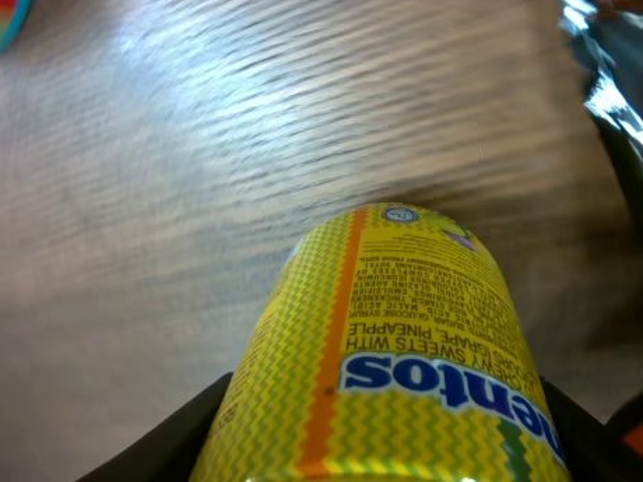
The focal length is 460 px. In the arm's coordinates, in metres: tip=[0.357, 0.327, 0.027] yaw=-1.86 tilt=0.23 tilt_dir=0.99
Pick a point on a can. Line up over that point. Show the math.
Can: at (383, 390)
Going straight down, the gripper lands at: (412, 309)
Error right in the image ~ 0.006 m, after correcting for the viewing angle (in raw pixels, the point is left of the landing spot)
Error up in the image ~ 0.025 m, after correcting for the viewing angle (in raw pixels, the point is below the landing spot)
Image right, in the arm's axes = (cos(yaw), sin(yaw)) = (cos(-1.86), sin(-1.86)) = (-0.285, -0.958)
Image up, in the arm's axes = (-sin(yaw), cos(yaw)) = (0.958, -0.285)
Move = error right * image right + error up * image up = 0.006 * (-0.285, -0.958) + 0.025 * (0.958, -0.285) = (0.022, -0.013) m
Goal = tip + move = (0.357, 0.327) + (0.022, -0.013) = (0.379, 0.314) m
Length of the move = sqrt(0.022**2 + (-0.013)**2) = 0.026 m
Lined up before the move (within 0.02 m)? 0.026 >= 0.02, so no
